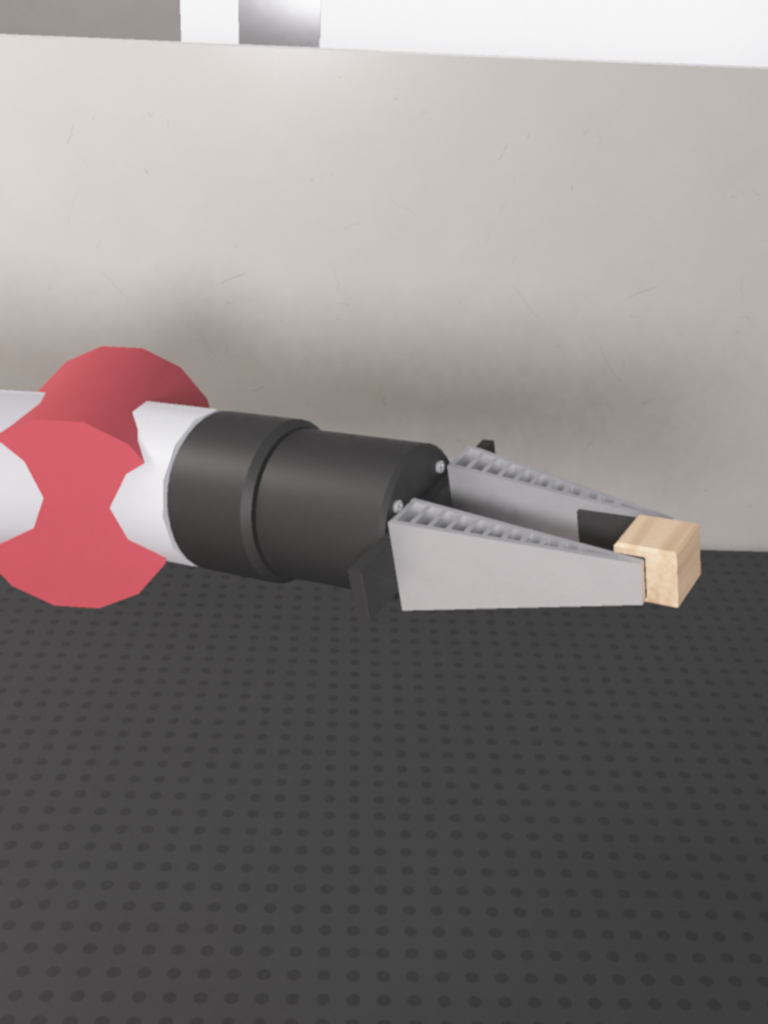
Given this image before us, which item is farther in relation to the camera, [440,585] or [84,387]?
[84,387]

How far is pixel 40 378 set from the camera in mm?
973

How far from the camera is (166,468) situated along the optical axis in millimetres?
491

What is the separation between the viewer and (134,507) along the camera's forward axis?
501 mm

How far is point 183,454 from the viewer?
1.605 ft

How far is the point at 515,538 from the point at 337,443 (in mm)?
87

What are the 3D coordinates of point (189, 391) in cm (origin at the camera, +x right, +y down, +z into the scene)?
(-9.5, -5.9, 57.7)

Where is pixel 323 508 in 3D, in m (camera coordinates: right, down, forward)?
(-0.023, -0.001, 0.454)

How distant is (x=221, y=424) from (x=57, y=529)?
89mm

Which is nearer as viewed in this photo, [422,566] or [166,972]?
[422,566]

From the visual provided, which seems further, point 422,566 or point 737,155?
point 737,155

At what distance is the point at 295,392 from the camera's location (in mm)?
983

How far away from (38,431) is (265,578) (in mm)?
114

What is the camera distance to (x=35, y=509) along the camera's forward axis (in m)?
0.51

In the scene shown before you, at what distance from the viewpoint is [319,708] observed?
2.630 ft

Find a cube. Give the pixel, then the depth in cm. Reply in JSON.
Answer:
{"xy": [664, 556], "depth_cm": 40.2}

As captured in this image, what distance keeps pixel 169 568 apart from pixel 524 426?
0.32 meters

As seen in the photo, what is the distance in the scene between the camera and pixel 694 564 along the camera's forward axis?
418 millimetres
